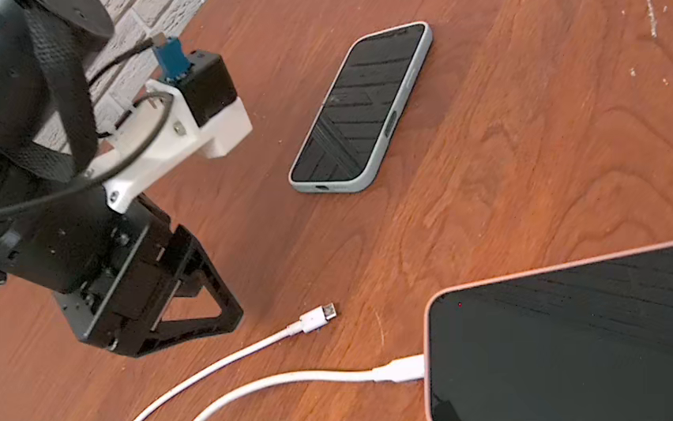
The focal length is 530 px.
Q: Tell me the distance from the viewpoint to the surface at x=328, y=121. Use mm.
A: Close to 436 mm.
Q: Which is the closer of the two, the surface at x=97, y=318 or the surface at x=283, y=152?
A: The surface at x=97, y=318 is in front.
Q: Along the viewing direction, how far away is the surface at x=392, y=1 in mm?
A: About 516 mm from the camera.
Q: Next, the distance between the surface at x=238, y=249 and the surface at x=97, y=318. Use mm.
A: It comes to 176 mm.
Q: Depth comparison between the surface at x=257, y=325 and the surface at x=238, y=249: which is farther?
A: The surface at x=238, y=249 lies farther out.
